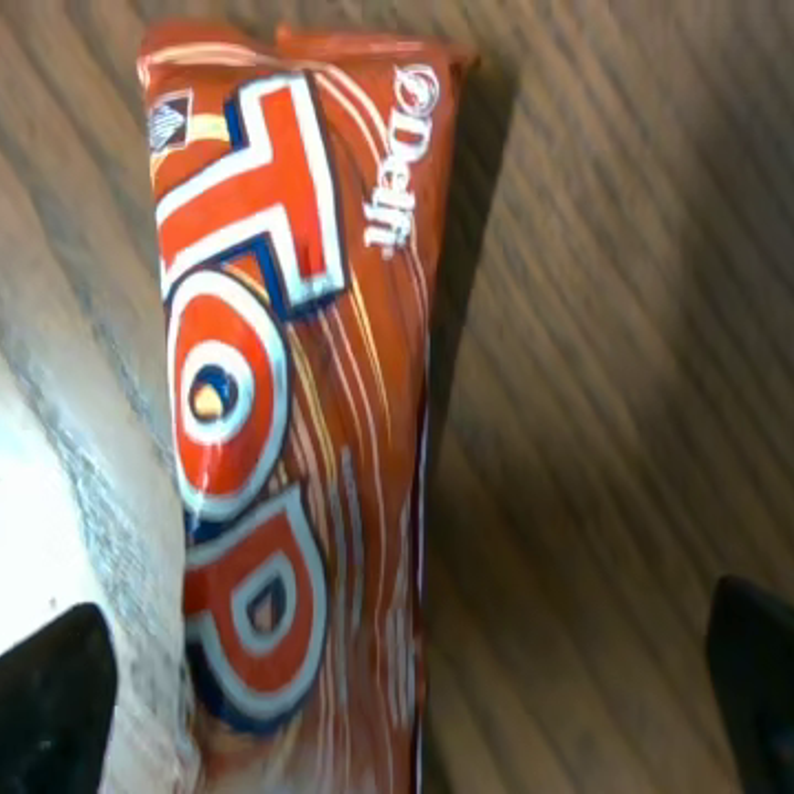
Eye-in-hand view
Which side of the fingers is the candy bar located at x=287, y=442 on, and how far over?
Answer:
Left by 14 millimetres
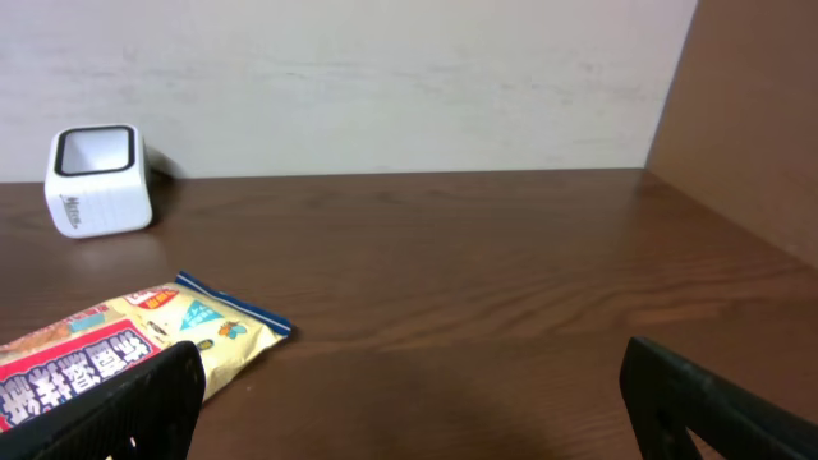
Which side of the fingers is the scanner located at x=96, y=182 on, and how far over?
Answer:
Left by 308 millimetres
